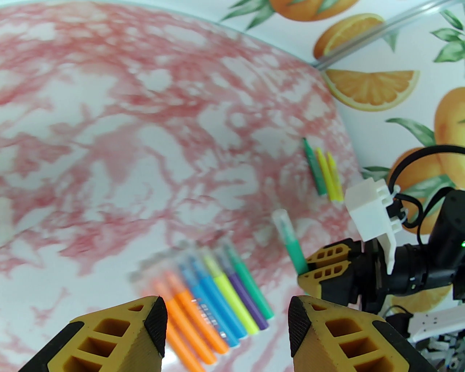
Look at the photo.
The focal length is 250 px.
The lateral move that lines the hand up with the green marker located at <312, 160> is 18.7 cm right.
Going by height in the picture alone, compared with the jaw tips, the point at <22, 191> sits higher.
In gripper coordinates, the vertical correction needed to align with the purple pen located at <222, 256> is 10.6 cm down.
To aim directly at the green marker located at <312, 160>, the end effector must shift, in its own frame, down.
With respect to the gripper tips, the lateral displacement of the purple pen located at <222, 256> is 0.7 cm right.
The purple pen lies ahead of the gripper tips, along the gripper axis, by 14.0 cm.
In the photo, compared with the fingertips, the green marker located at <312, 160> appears higher.
